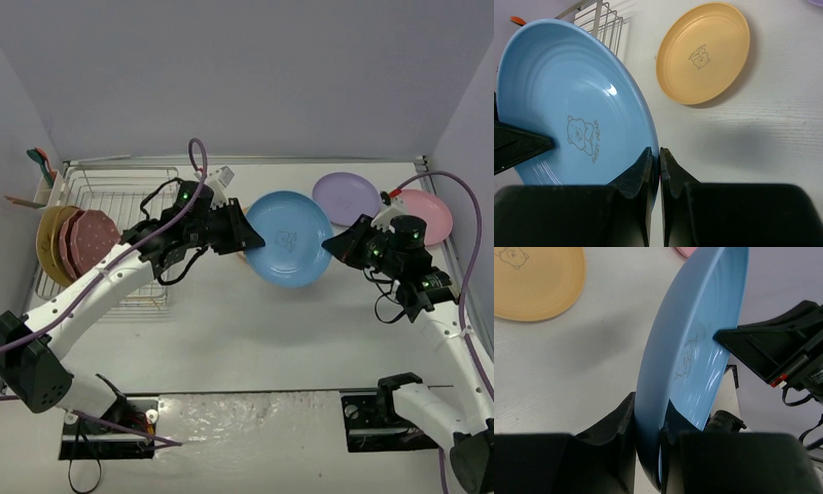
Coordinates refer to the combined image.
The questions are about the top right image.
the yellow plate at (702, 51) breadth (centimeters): 19.4
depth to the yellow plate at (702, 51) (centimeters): 40.1
